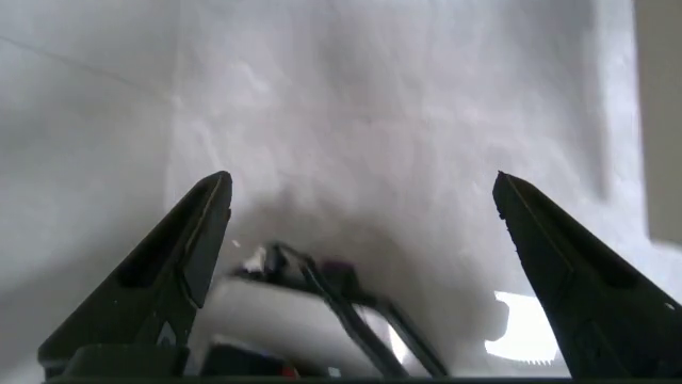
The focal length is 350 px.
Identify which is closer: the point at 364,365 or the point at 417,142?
the point at 364,365

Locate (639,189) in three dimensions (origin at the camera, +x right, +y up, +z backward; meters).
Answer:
(0.469, 0.003, -0.536)

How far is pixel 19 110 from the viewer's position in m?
0.57

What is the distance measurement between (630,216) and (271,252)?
563 mm

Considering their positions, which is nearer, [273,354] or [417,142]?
[273,354]

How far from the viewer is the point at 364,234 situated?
673 millimetres

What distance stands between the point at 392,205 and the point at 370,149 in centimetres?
11.2

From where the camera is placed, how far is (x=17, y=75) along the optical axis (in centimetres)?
56.1

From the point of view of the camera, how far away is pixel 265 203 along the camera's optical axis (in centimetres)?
73.5

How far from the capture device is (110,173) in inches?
29.04

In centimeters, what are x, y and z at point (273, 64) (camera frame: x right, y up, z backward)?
(-13.3, 25.7, -70.4)

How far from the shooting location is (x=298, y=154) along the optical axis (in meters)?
0.70

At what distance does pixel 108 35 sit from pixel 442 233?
741 mm

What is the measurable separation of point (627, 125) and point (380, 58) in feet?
1.34

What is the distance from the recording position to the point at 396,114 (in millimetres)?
636

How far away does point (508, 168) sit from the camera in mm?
591

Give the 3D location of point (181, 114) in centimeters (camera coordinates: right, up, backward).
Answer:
(-36.1, 17.5, -79.5)

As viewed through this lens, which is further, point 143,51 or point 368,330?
point 143,51

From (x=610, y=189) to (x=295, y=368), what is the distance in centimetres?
54.8

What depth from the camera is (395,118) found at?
2.089ft

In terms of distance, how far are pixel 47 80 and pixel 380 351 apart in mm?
702
